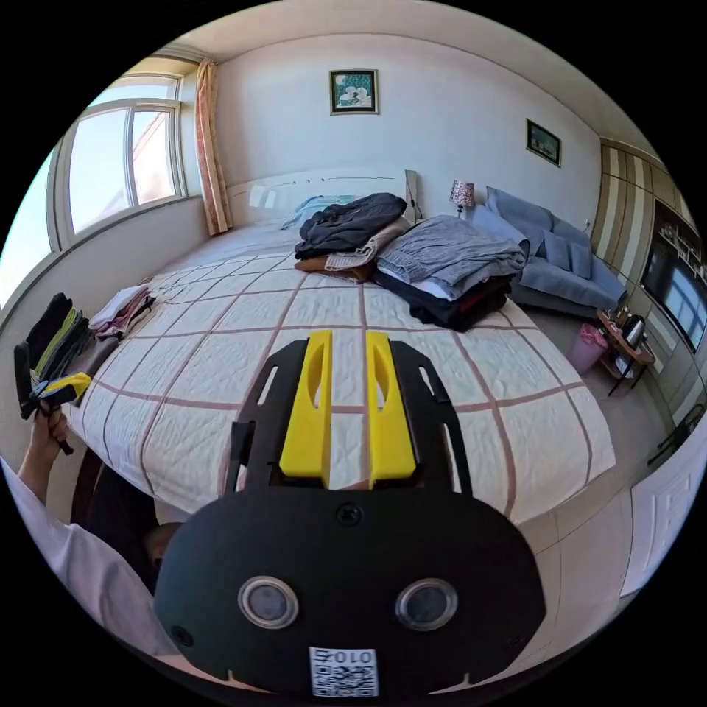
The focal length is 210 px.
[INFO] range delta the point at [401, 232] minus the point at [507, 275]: 12.2 cm
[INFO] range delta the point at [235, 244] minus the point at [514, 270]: 77.0 cm
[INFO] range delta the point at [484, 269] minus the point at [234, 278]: -31.3 cm
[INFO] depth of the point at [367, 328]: 39.0 cm
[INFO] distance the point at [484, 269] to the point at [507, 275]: 12.9 cm
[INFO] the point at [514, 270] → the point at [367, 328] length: 35.0 cm
